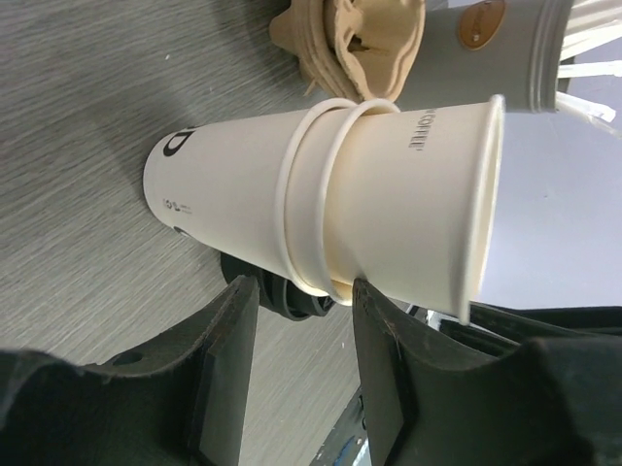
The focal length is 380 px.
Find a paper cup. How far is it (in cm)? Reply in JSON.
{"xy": [411, 196], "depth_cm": 11.8}
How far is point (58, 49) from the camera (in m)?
0.17
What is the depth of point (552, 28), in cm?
30.8
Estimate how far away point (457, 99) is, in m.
0.38
